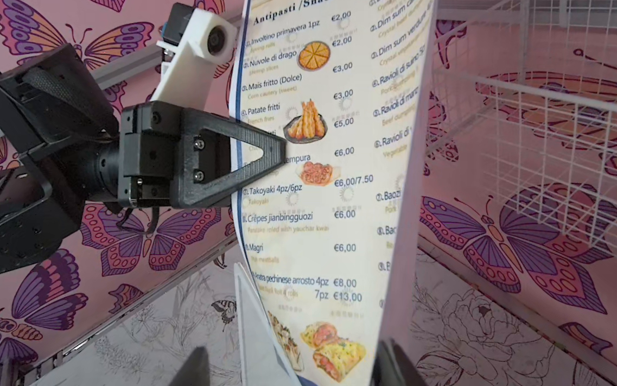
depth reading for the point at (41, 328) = 73cm
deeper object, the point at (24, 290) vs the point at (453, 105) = the point at (24, 290)
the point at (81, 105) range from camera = 27cm
